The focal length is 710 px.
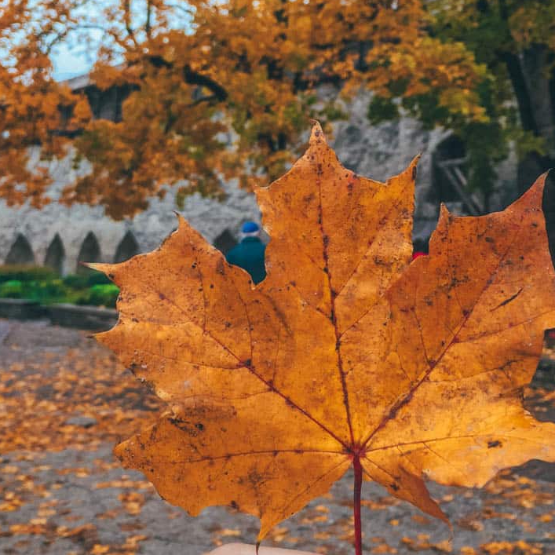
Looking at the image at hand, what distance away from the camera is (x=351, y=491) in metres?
5.72

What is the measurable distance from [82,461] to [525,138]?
780 centimetres

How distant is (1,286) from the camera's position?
21.3 meters

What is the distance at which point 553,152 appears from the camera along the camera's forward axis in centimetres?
1221

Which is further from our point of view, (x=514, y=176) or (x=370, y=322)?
(x=514, y=176)

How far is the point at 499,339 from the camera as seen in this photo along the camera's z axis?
630 millimetres

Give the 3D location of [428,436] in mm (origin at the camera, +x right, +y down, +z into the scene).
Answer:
(137, 145, 655)

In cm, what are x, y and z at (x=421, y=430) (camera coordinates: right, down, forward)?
(13, 14, 66)

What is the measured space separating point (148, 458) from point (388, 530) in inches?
175

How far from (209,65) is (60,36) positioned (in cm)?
220

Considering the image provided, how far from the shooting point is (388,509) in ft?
17.0

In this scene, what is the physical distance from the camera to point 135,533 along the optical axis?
4.61 metres

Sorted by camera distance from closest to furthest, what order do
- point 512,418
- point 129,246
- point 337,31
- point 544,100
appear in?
point 512,418 < point 337,31 < point 544,100 < point 129,246

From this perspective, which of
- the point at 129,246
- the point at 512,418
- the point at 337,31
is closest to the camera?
the point at 512,418

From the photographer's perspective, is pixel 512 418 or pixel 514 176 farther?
pixel 514 176

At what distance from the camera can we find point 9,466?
590 cm

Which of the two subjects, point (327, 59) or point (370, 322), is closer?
point (370, 322)

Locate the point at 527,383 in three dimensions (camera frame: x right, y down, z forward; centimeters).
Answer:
(22, 9, 62)

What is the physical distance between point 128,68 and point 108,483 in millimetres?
6029

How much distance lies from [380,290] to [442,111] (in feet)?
35.2

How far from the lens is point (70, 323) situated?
1642 centimetres

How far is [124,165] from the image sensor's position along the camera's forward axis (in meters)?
9.68

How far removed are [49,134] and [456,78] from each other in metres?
5.44
